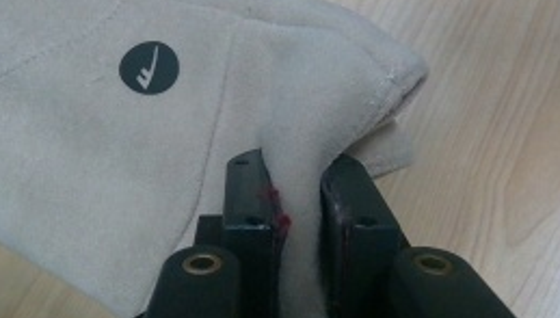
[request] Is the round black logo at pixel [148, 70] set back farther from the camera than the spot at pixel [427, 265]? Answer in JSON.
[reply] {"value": true}
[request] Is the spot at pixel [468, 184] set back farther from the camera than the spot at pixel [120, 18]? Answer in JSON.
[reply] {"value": true}
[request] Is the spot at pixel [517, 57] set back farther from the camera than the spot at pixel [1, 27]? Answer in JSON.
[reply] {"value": true}
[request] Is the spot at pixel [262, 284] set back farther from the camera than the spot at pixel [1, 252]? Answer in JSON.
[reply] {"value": false}
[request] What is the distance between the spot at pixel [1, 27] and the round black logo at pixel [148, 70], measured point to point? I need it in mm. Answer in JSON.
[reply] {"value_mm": 60}
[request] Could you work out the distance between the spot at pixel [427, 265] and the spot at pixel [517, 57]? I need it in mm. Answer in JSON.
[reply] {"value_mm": 187}
